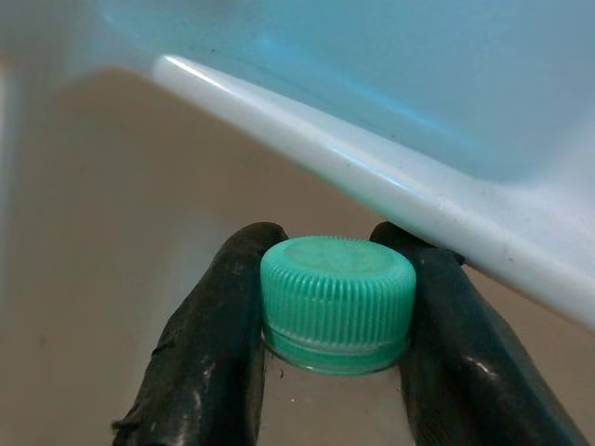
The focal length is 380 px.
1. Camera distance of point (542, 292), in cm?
I'd estimate 6.5 cm.
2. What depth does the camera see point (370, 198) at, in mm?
Estimated at 70 mm.
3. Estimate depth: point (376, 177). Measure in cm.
About 6.8 cm from the camera.
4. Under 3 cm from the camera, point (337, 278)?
Nope.
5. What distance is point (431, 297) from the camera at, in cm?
Estimated at 6.3 cm.
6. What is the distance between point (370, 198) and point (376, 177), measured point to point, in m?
I'd say 0.004 m.
